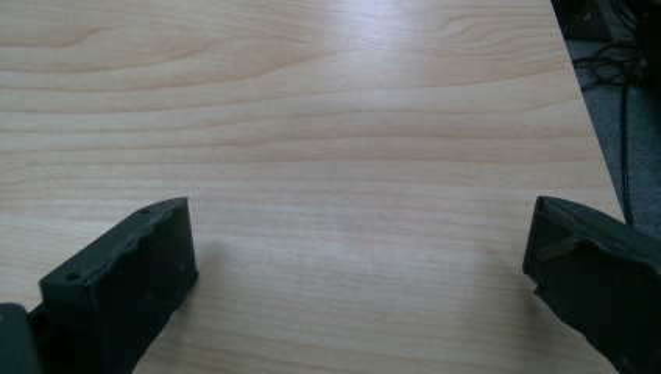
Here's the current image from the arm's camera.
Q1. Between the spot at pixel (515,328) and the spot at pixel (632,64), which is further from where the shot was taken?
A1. the spot at pixel (632,64)

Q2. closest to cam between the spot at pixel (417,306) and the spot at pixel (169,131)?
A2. the spot at pixel (417,306)

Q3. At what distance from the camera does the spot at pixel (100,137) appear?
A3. 11.8 cm

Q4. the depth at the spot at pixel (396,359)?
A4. 8.9 cm

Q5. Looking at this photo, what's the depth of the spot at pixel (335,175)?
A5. 11.3 cm

